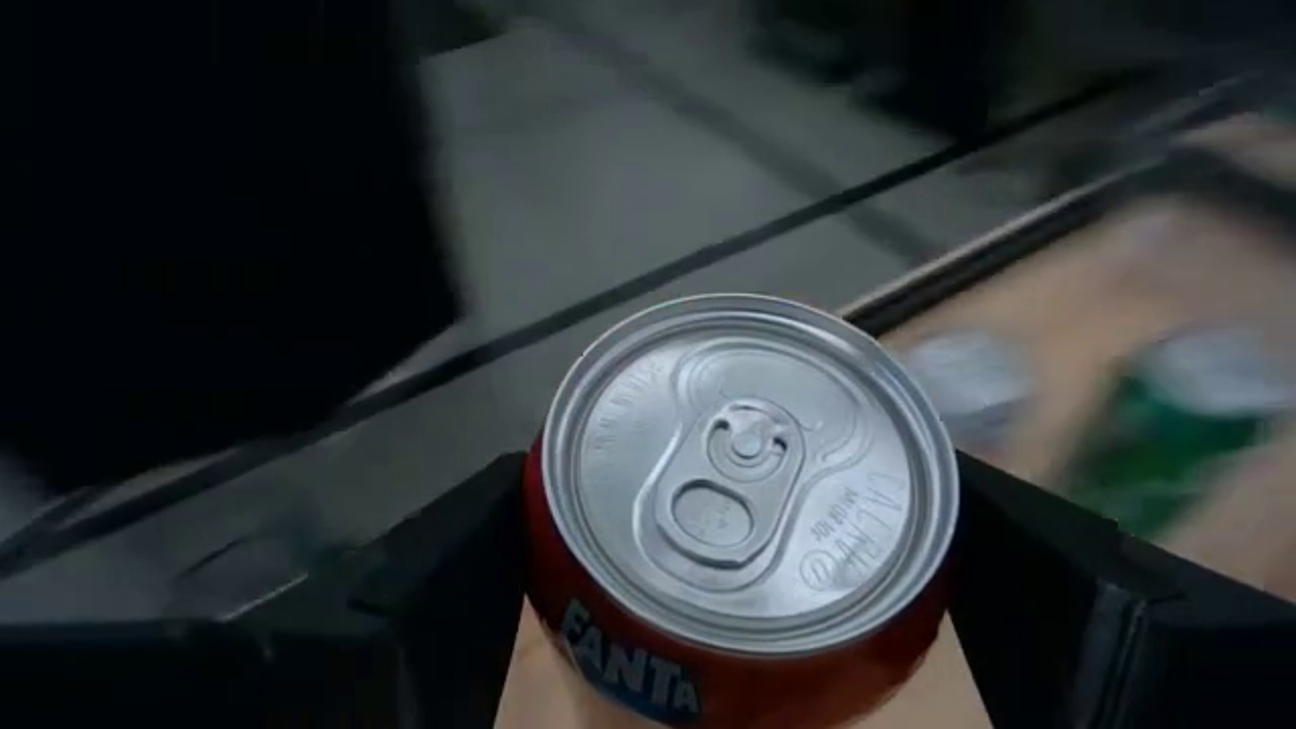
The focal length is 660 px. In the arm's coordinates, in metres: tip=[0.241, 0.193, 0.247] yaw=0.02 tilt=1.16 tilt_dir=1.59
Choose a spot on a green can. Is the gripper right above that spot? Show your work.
Green can: pixel (1199, 397)
Spot straight below the gripper: (713, 485)
Offset right in the image ~ 0.224 m
Offset up in the image ~ 0.129 m
Image right, in the arm's axes = (cos(yaw), sin(yaw)) = (cos(0.02), sin(0.02)) = (1.000, 0.020)
Image up, in the arm's axes = (-sin(yaw), cos(yaw)) = (-0.020, 1.000)
Move = offset right * image right + offset up * image up = 0.224 * (1.000, 0.020) + 0.129 * (-0.020, 1.000) = (0.221, 0.133) m
Goal = tip + move = (0.241, 0.193) + (0.221, 0.133) = (0.462, 0.326) m
Distance to move = sqrt(0.221**2 + 0.133**2) = 0.258 m
Lined up (within 0.02 m)? 0.258 >= 0.02, so no
